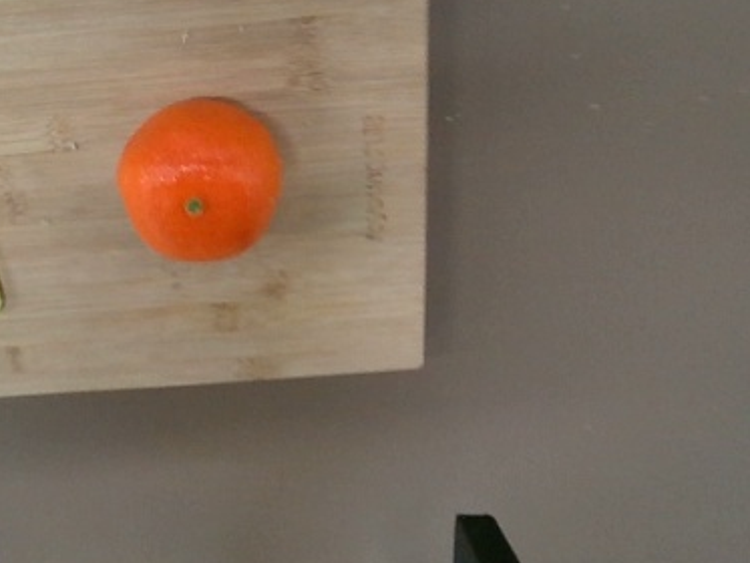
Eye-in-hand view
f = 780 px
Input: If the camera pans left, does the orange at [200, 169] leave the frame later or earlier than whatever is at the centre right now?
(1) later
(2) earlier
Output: 1
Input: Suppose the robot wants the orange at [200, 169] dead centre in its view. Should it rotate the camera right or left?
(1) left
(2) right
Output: 1
